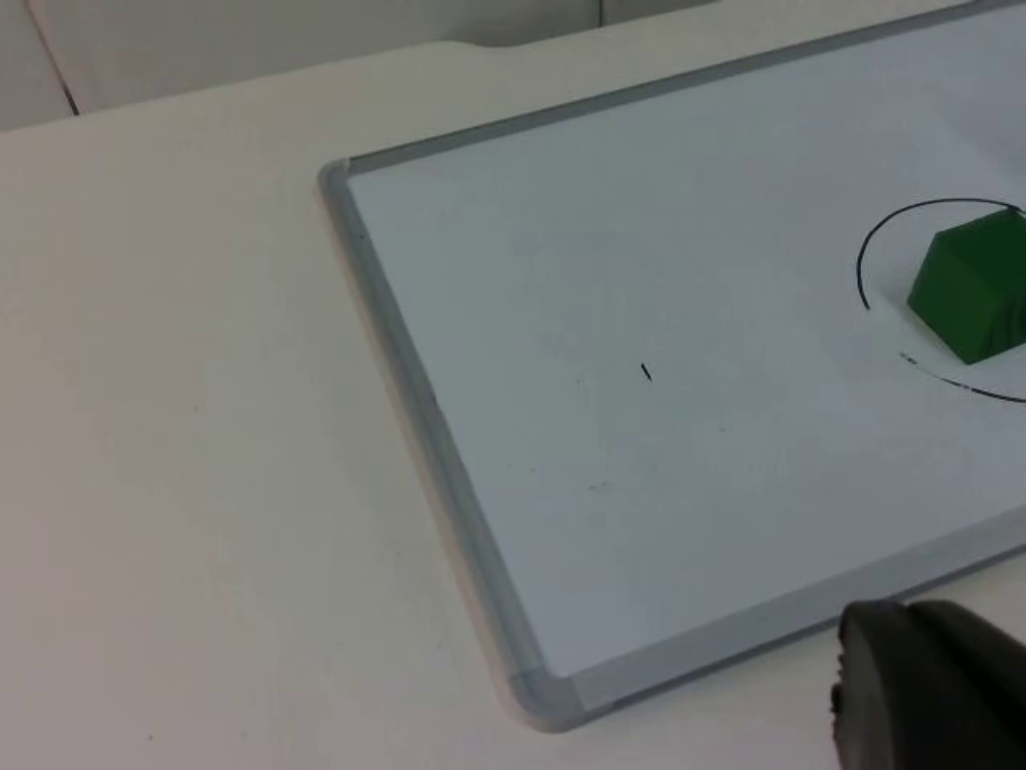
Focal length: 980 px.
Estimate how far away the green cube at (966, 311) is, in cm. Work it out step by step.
True size ≈ 6.9 cm
Opposite edges: (966, 223), (966, 363)
Size in the image = 363 - 223 = 140 px
Depth = focal length * true size / size in the image = 980 * 6.9 / 140 = 48.3 cm
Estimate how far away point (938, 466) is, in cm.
46.1
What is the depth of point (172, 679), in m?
0.41
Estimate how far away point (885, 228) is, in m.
0.57
